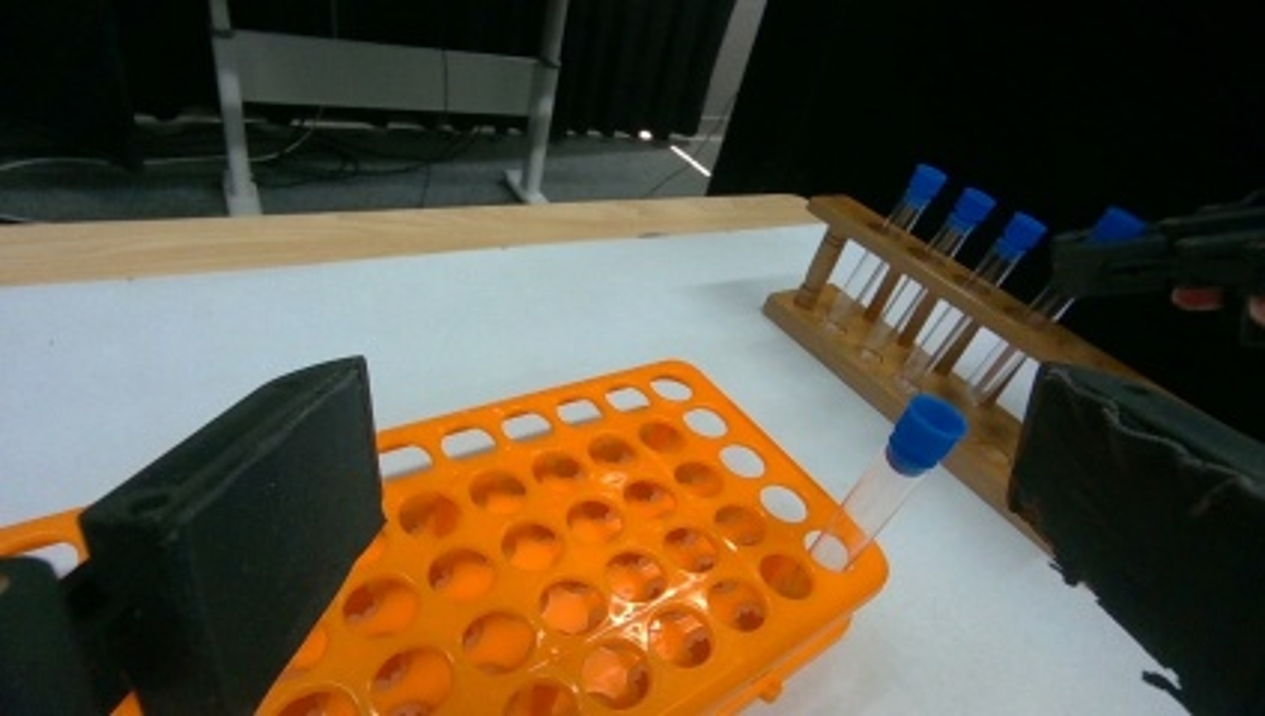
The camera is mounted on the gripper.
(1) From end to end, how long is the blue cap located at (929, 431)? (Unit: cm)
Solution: 2.2
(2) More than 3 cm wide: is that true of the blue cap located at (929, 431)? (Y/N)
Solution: N
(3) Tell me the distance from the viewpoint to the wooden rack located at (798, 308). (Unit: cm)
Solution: 42.6
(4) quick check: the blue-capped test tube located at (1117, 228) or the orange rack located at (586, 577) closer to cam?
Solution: orange rack
